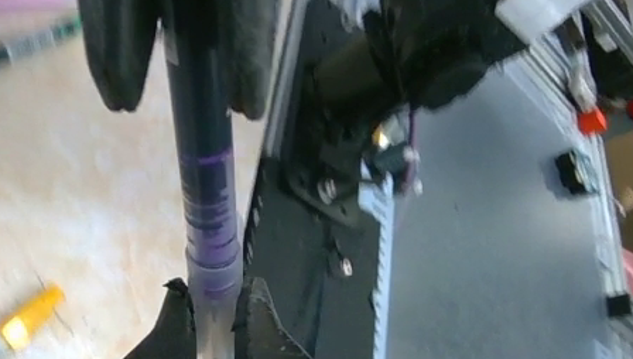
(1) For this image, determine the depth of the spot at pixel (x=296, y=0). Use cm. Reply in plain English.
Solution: Along the camera's viewing axis, the spot at pixel (x=296, y=0) is 49.7cm out.
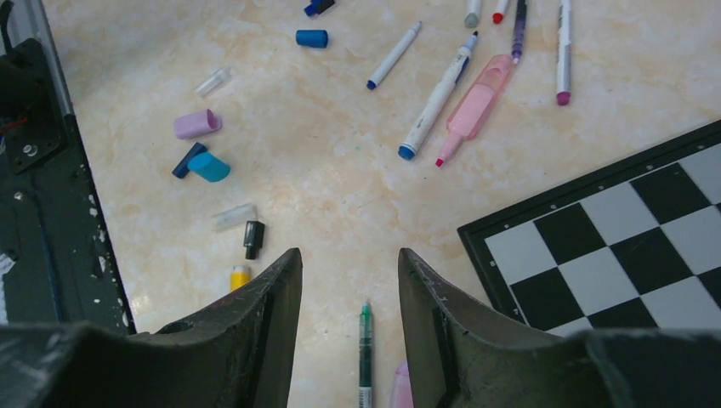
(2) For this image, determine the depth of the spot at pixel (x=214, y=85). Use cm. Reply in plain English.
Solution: Along the camera's viewing axis, the spot at pixel (x=214, y=85) is 39.5cm out.
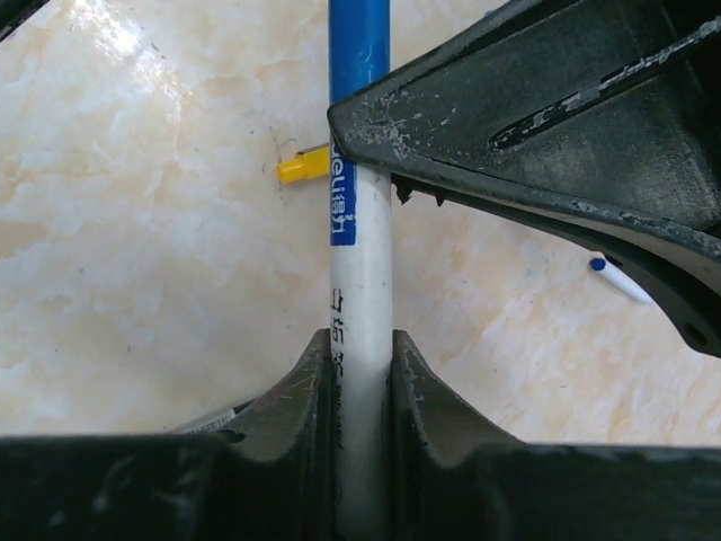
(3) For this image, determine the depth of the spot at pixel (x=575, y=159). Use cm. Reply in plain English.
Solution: Along the camera's viewing axis, the spot at pixel (x=575, y=159) is 10.1cm out.
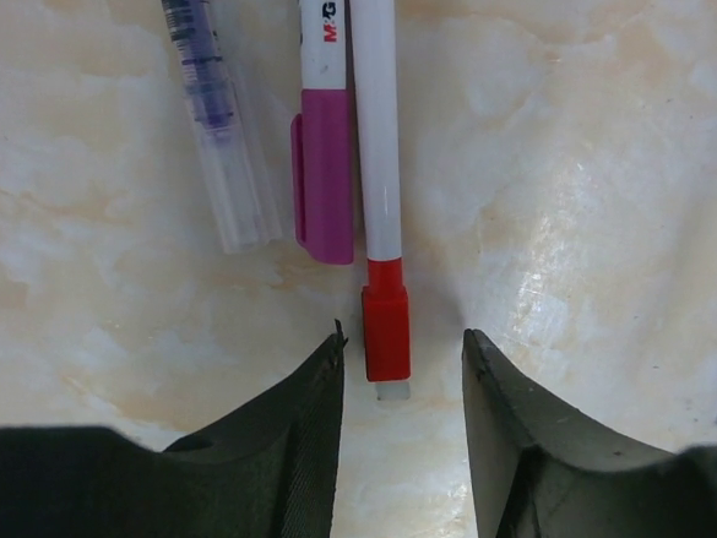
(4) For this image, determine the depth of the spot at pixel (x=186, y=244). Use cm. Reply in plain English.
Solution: Along the camera's viewing axis, the spot at pixel (x=186, y=244) is 14.2cm out.
